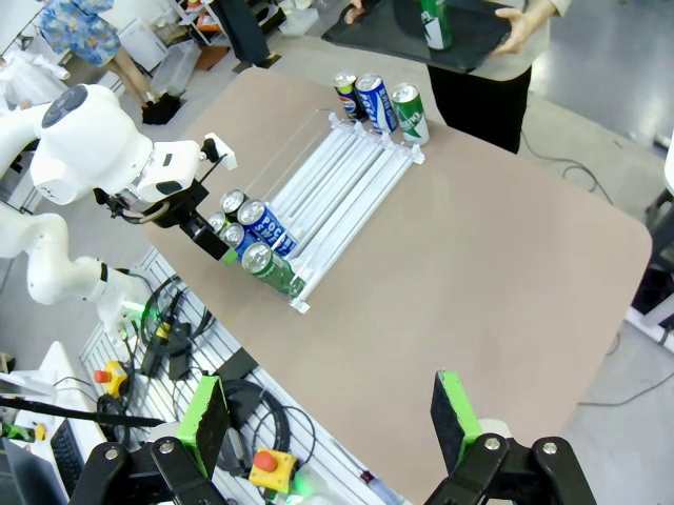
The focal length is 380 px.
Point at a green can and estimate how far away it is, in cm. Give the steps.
Pixel: (260, 262)
Endpoints: (264, 282), (283, 259)
Span in pixels = √((283 − 264)² + (282 − 259)²) = 30 px
Real span ≈ 4.7 cm
Distance from the camera = focal length × real span / span in pixels = 380 × 4.7 / 30 = 59.5 cm
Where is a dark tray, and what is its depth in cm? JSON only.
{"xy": [471, 15], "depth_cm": 59.5}
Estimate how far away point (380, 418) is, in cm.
56.4
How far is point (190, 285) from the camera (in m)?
0.811
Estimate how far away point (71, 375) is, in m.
0.967
